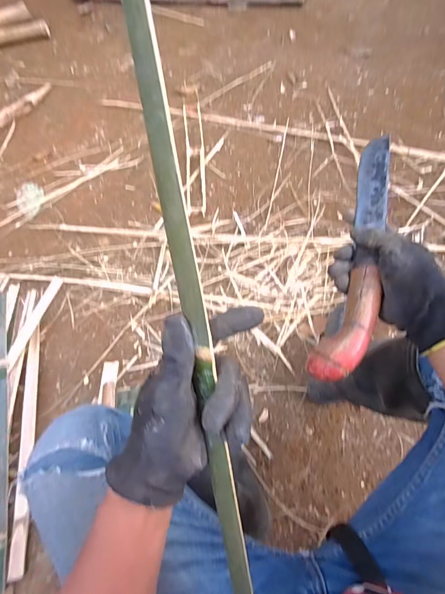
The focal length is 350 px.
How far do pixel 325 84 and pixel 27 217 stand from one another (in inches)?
52.25

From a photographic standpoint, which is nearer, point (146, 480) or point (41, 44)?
point (146, 480)

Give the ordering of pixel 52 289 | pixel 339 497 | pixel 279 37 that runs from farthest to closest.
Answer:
pixel 279 37
pixel 52 289
pixel 339 497

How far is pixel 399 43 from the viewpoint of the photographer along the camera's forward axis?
5.322 feet

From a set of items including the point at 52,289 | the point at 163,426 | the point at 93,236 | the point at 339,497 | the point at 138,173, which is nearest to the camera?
the point at 163,426

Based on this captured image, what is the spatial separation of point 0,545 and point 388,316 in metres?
0.801

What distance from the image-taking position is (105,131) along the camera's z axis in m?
1.424

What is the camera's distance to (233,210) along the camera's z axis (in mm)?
1130

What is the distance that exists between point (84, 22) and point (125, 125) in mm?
1106

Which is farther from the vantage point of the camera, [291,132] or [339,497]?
[291,132]

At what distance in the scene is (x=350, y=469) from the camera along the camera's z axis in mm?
709

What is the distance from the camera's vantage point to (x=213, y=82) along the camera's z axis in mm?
1546

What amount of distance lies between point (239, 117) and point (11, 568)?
1499 mm

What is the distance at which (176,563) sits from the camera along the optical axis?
0.370 m

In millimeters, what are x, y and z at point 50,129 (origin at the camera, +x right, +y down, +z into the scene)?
(-729, -711, 1461)

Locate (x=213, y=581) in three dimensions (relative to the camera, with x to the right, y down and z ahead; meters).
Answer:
(-0.009, 0.294, 0.377)

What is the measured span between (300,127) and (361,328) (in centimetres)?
121.1

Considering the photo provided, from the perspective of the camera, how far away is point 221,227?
1075 millimetres

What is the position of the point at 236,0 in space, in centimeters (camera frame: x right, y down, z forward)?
(8.1, -169.4, 190.3)

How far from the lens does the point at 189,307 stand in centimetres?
27.1

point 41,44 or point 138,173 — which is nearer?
point 138,173

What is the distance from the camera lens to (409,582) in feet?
1.225

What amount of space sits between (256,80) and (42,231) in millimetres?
1134
